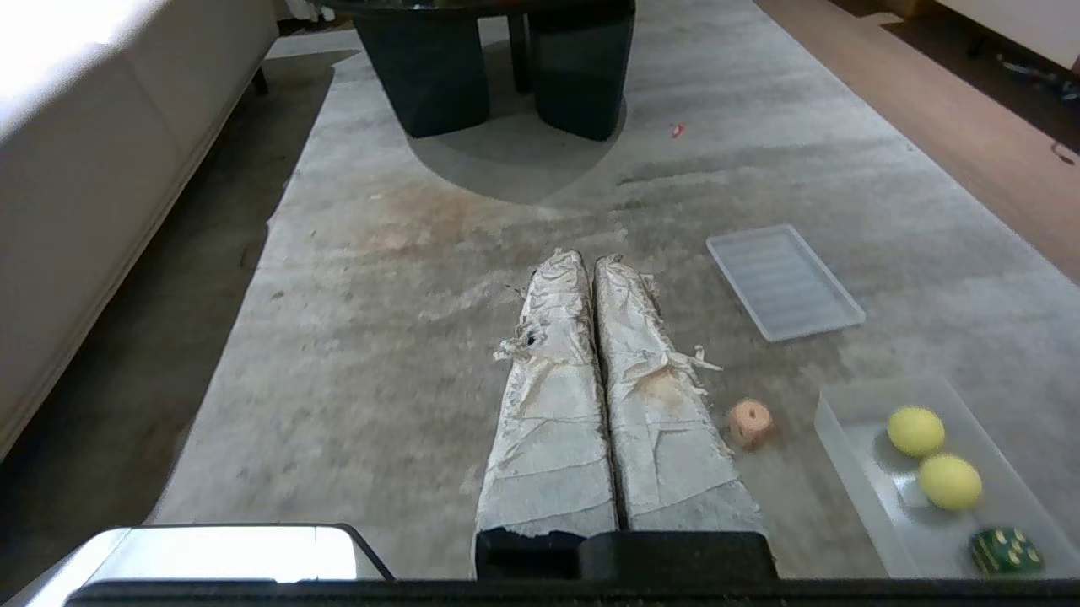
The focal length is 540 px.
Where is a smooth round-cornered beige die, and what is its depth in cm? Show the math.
Location: (749, 423)
Edges: (732, 438), (765, 404)
Size in pixels = sqrt((765 - 732)^2 + (438 - 404)^2) = 47 px
Actual size: about 6.8 cm
Depth = focal length * actual size / size in pixels = 540 * 6.8 / 47 = 78.1 cm
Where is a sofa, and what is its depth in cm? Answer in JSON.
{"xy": [77, 51], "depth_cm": 94.1}
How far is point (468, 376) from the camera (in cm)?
92.0
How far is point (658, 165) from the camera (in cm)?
130.2
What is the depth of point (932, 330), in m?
0.908
